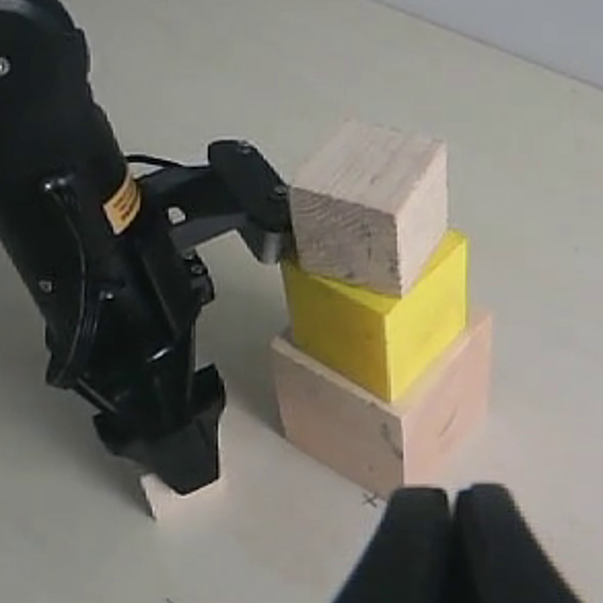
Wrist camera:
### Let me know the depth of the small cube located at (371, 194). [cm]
about 39.8 centimeters

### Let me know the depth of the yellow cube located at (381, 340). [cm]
about 43.4 centimeters

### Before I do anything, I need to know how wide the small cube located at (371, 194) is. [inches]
about 2.7 inches

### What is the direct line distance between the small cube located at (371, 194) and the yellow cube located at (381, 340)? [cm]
about 6.9 centimeters

